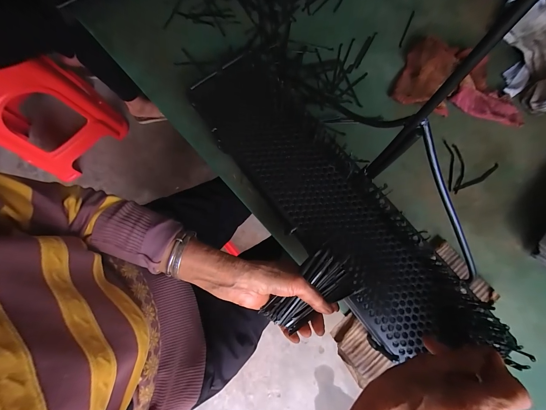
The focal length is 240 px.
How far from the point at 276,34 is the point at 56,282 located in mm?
557

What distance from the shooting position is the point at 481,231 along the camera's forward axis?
0.436 metres

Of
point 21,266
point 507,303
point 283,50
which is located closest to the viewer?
point 21,266

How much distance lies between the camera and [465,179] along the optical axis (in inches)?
18.07

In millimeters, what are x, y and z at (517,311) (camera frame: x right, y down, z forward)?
(412, 180, 410)

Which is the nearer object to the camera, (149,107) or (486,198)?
(486,198)

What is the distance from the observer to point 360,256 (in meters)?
0.347

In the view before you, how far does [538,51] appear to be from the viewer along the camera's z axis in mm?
470

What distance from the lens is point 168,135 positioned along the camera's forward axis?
1106 mm

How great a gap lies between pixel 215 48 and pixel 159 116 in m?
0.699

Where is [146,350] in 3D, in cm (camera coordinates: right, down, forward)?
(-14.8, 17.0, 28.5)

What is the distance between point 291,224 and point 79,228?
10.49 inches

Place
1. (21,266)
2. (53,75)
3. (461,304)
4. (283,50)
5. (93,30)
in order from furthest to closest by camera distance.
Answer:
(53,75), (93,30), (283,50), (461,304), (21,266)

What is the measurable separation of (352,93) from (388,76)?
0.083m

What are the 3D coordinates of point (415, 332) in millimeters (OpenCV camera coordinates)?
(190, 170, 325)

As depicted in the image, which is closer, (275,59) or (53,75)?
(275,59)

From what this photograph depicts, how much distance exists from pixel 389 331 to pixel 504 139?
1.446ft

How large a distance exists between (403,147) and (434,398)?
0.242 m

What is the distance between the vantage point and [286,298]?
1.013 ft

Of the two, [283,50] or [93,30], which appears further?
[93,30]

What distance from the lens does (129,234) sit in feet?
0.974

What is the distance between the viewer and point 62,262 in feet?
0.793

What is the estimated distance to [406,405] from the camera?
21.5 cm
